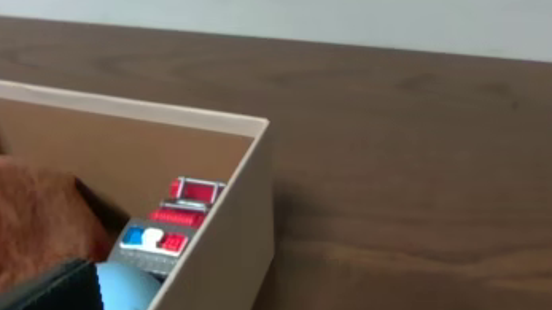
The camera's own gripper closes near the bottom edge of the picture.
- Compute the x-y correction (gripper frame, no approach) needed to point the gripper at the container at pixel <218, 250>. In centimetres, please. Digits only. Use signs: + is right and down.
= [-5.2, 7.1]
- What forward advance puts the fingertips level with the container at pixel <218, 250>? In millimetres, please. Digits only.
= 104
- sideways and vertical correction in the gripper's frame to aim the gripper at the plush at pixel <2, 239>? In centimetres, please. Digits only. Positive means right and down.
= [-15.1, 7.3]
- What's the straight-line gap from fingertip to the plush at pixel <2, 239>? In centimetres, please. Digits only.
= 20.1
